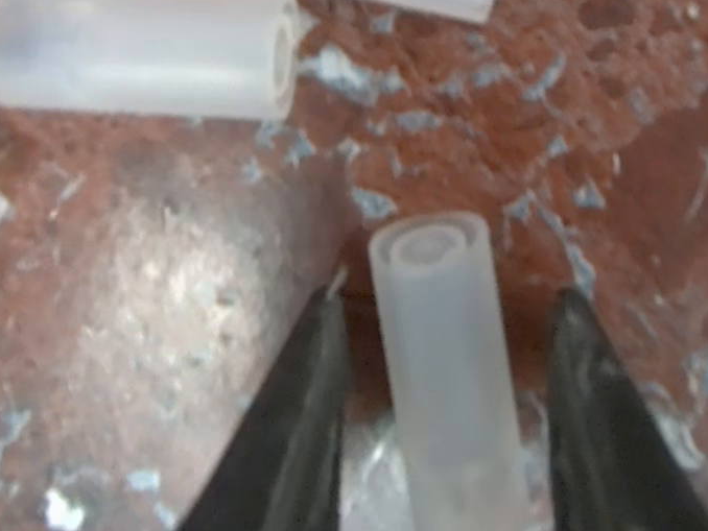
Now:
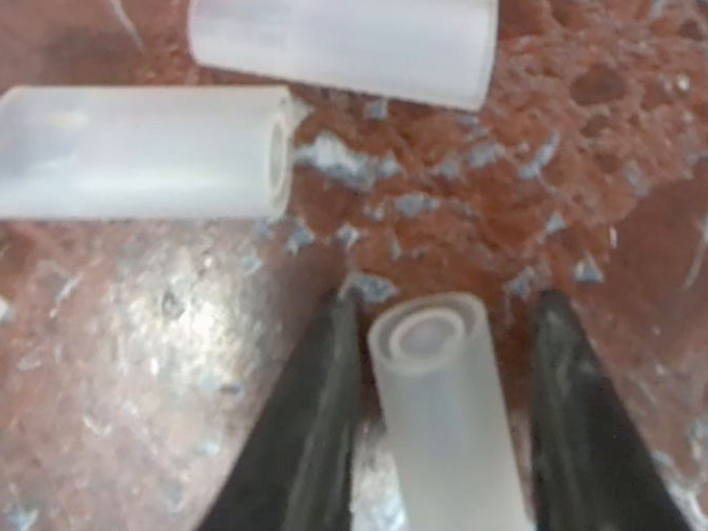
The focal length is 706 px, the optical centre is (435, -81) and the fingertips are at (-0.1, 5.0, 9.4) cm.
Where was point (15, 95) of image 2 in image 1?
out of view
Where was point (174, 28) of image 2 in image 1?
out of view
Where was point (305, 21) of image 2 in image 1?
out of view
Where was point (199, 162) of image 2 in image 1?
[203, 62]
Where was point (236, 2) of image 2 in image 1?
out of view
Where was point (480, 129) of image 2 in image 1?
[486, 48]
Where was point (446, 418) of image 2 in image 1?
[442, 333]
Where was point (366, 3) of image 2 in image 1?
out of view
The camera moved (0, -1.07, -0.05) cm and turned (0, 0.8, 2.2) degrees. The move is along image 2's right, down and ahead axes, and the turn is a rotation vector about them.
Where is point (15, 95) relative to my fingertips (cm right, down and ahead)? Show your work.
In image 1: out of view, so can't triangulate
Estimated depth ≈ 8.8 cm
Right of the camera ≈ -5.2 cm
Down from the camera ≈ 2.0 cm
Offset = (right, down, depth) − fingertips = (-5.2, 2.0, 8.8) − (-0.1, 5.0, 9.4) = (-5.1, -3.0, -0.6) cm
If I closed now, would that point be between the fingertips? no
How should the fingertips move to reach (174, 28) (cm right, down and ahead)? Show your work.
In image 1: out of view, so can't triangulate
Estimated depth ≈ 9.7 cm
Right of the camera = (x − centre x) × depth / focal length = (174 − 435) × 9.7 / 706 = -3.6 cm
Down from the camera = (y − centre y) × depth / focal length = (28 − (-81)) × 9.7 / 706 = 1.5 cm
Offset = (right, down, depth) − fingertips = (-3.6, 1.5, 9.7) − (-0.1, 5.0, 9.4) = (-3.5, -3.5, 0.3) cm
If I closed now, would that point be between the fingertips? no
